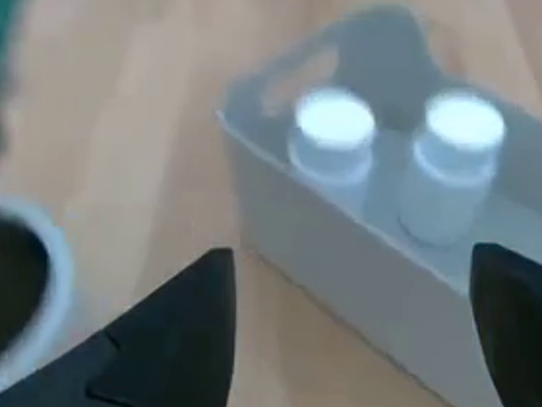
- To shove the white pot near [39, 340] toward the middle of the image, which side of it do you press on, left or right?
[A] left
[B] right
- A
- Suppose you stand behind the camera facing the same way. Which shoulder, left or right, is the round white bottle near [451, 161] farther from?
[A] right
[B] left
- B
